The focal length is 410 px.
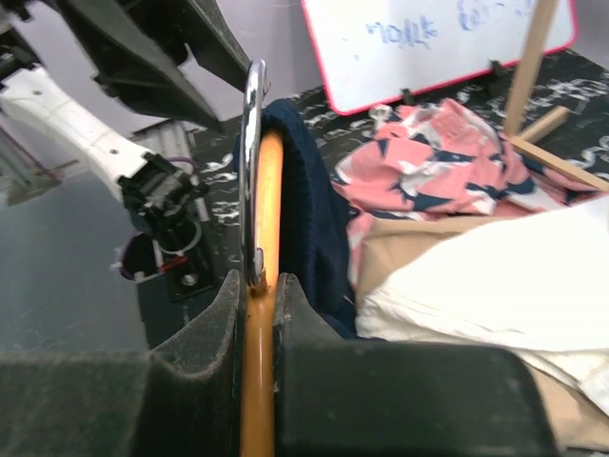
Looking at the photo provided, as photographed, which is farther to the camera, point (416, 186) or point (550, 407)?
point (416, 186)

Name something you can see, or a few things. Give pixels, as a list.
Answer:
- orange-tan hanger [266, 209]

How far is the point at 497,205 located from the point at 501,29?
1.110ft

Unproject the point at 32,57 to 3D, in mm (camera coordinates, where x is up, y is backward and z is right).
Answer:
(214, -501, -341)

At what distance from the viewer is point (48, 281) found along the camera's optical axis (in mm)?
607

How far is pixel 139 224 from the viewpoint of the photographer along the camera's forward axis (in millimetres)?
520

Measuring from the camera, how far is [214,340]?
0.268 feet

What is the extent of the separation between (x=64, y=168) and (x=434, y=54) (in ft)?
2.312

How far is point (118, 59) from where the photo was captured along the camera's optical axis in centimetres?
23.2

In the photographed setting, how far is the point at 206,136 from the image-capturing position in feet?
2.522

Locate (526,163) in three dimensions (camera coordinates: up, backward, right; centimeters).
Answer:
(8.8, -56.4, 29.8)

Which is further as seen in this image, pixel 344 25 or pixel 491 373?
pixel 344 25

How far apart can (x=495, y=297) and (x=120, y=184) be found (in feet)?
1.422

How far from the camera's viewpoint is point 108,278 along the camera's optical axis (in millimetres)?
591

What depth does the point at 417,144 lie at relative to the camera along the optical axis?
0.570 metres

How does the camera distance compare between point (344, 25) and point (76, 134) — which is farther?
point (344, 25)

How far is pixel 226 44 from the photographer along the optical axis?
22.5 cm

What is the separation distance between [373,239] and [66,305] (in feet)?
1.449
